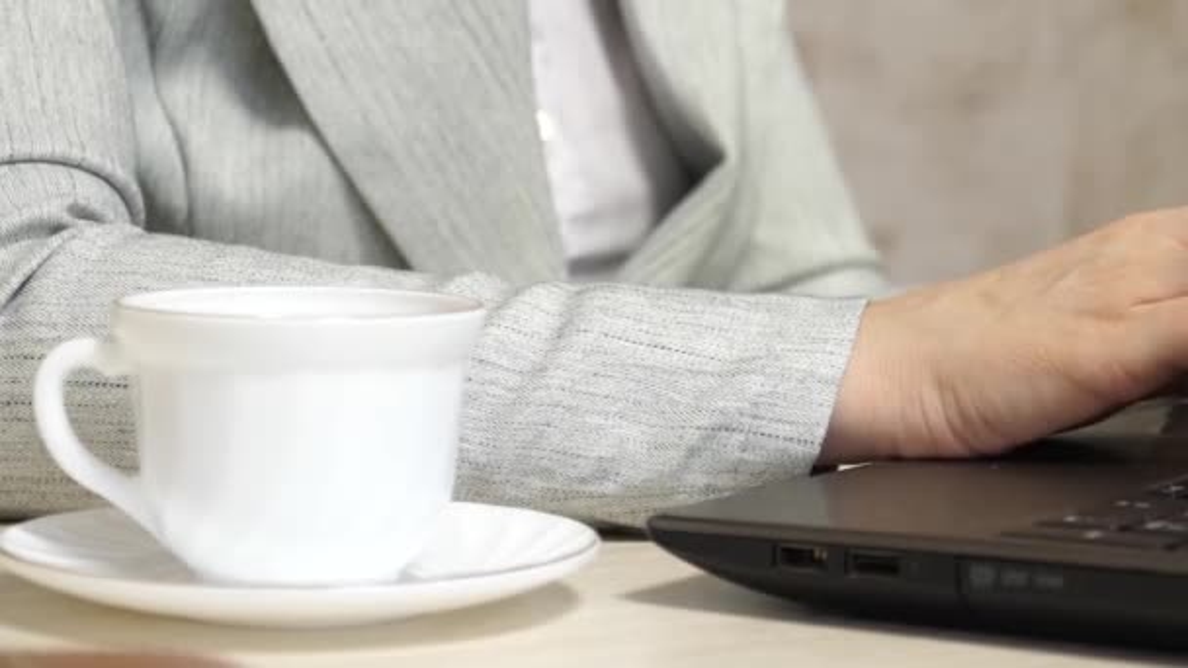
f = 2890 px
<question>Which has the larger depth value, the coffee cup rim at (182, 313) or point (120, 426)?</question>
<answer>That would be point (120, 426).</answer>
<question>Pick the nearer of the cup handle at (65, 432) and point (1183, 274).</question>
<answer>It looks like the cup handle at (65, 432) is nearer.</answer>
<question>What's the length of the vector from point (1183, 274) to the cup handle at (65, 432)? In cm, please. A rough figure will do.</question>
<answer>Close to 33 cm.</answer>
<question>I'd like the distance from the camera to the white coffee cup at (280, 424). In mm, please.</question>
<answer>670 mm.</answer>
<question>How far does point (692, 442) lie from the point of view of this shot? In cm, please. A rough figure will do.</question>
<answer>It's roughly 82 cm from the lens.</answer>
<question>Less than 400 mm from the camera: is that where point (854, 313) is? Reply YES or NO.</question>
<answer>NO</answer>
